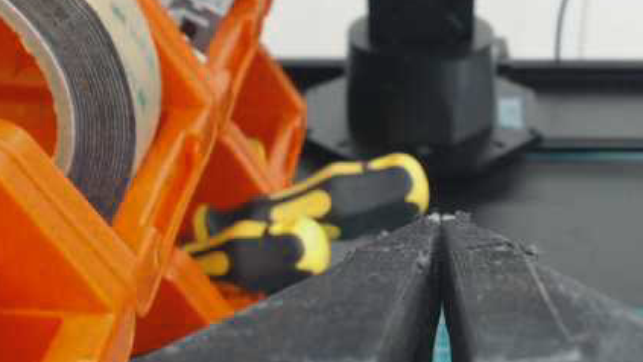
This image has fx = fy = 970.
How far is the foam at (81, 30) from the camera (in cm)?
24.7
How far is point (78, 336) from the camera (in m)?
0.212
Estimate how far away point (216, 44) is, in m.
0.357
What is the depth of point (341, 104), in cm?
83.5
